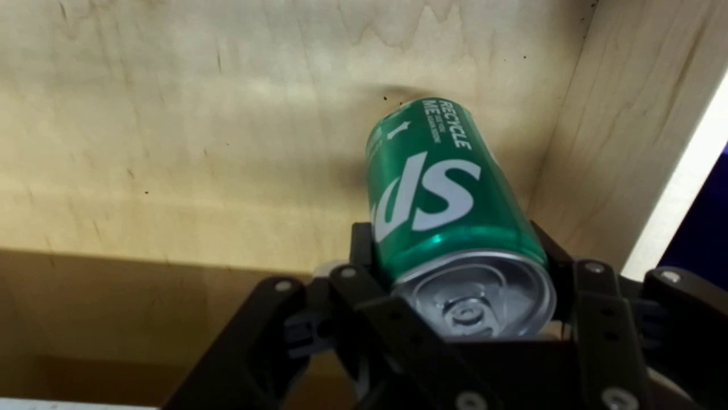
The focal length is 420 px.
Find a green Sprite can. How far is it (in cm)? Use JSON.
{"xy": [461, 255], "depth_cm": 12.2}
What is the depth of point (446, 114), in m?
0.179
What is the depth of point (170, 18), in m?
0.202
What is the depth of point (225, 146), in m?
0.235
